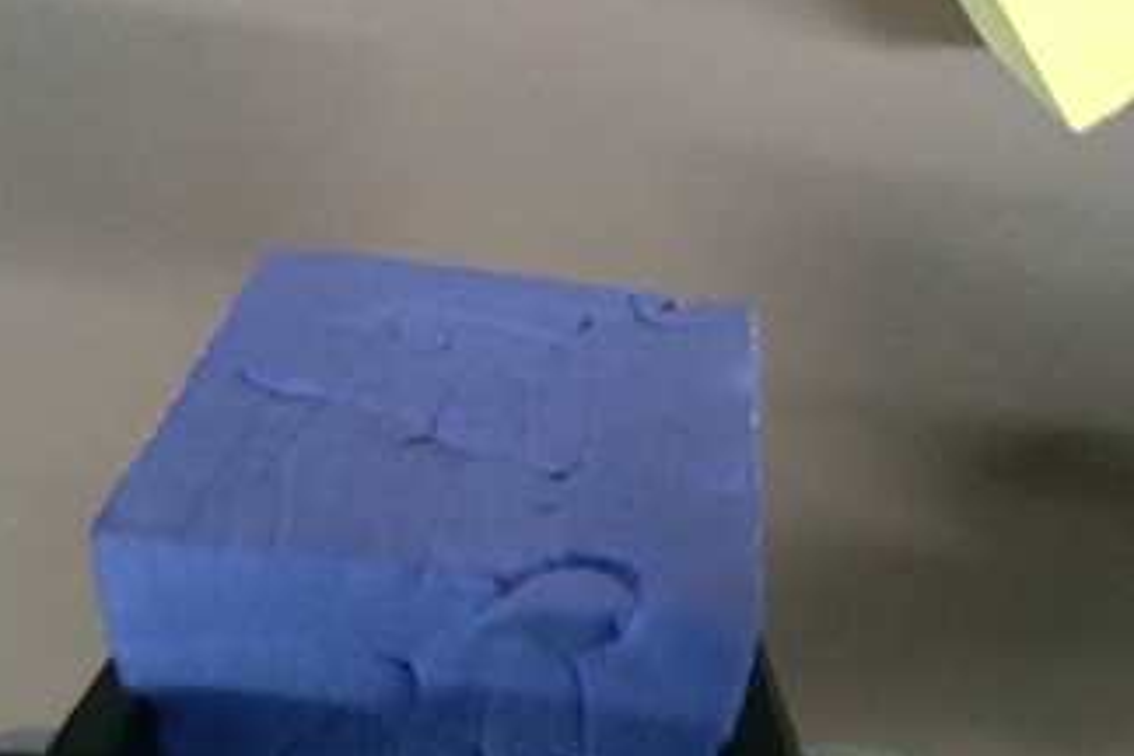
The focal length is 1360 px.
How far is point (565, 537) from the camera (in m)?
0.122
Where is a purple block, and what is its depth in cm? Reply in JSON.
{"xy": [432, 540], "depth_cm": 12.0}
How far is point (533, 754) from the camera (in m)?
0.122
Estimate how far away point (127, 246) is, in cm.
33.3
